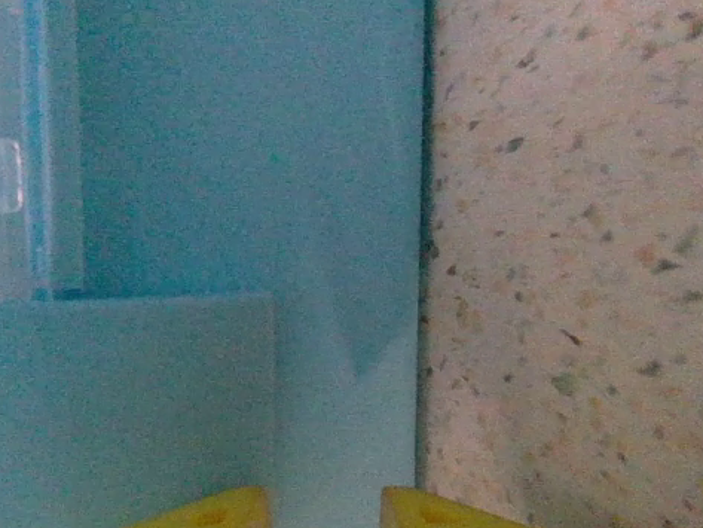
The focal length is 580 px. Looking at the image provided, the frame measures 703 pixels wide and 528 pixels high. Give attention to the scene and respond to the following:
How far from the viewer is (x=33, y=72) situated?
86 millimetres

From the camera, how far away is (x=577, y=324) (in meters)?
0.086

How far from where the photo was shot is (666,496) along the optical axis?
0.073 metres

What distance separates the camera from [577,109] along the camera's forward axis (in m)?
0.086

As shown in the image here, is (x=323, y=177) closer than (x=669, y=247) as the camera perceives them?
No

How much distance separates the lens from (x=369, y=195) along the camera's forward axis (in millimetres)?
113

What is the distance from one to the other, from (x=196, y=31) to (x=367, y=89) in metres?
0.033

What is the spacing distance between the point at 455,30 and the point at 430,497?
0.081 metres

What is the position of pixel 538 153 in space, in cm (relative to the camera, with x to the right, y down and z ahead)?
(2.9, -1.7, 9.3)

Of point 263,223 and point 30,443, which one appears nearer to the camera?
point 30,443

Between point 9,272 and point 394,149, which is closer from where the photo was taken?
point 9,272

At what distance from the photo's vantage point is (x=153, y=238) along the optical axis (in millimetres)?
94

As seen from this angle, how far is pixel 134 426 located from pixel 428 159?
7.4 centimetres

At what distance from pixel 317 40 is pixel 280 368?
0.059 m

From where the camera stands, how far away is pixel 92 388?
76mm

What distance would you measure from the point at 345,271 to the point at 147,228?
3.7 centimetres

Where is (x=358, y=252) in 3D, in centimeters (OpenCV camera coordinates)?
(0.1, -0.2, 11.2)

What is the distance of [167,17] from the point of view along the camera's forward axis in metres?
0.094

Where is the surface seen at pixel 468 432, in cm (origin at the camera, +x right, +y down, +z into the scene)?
(2.1, 3.1, 10.7)

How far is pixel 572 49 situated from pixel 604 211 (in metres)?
0.024

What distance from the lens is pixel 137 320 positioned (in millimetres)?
79
